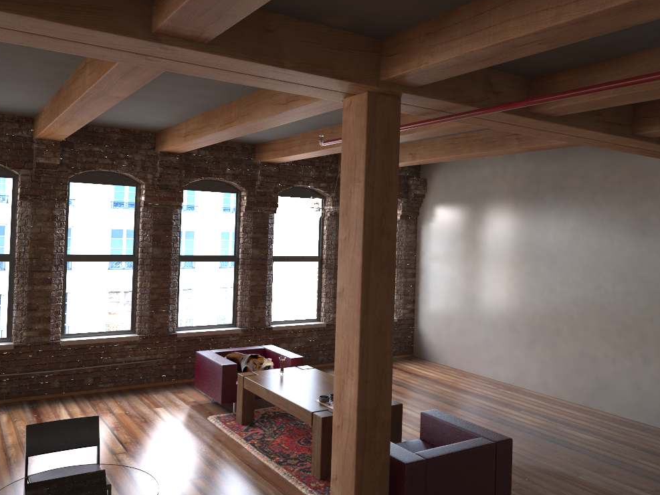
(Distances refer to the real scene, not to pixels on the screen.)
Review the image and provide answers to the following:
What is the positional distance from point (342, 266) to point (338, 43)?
4.85ft

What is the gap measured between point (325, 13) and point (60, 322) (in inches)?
227

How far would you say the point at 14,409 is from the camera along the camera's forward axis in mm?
6863

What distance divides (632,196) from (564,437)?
2.98 meters

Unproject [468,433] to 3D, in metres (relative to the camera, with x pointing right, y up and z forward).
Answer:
(1.10, -1.47, 4.77)

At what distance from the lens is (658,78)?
3133mm

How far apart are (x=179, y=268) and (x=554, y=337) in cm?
525

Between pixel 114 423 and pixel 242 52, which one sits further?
pixel 114 423

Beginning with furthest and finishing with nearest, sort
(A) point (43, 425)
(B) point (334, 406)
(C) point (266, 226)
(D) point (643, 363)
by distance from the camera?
1. (C) point (266, 226)
2. (D) point (643, 363)
3. (B) point (334, 406)
4. (A) point (43, 425)

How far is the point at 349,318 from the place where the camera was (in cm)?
403

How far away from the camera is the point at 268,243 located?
29.2ft

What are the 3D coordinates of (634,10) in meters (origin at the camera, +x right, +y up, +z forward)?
(1.30, 1.01, 2.47)

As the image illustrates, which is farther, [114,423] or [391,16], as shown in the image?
[114,423]

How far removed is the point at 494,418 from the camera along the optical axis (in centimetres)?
709

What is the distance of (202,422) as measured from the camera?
6607mm

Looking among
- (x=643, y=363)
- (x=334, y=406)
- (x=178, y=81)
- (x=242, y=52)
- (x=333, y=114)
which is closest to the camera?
(x=242, y=52)

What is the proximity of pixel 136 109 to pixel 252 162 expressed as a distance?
251cm

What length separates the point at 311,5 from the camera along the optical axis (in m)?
3.22

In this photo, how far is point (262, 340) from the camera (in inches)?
350

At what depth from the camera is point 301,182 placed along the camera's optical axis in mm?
9098

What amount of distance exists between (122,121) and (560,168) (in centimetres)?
574

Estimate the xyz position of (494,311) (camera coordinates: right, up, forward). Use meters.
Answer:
(2.49, -0.96, 8.99)

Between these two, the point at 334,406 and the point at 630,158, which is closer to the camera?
the point at 334,406
